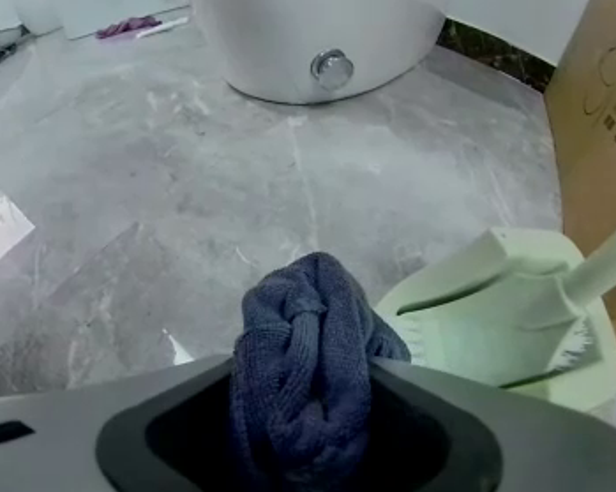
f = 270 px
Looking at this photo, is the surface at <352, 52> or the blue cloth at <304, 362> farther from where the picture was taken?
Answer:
surface at <352, 52>
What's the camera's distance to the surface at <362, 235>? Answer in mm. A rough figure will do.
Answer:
244
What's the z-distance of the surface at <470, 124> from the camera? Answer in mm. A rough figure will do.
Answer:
388
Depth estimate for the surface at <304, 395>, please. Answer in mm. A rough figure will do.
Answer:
84
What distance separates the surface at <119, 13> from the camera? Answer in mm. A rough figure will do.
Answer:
688
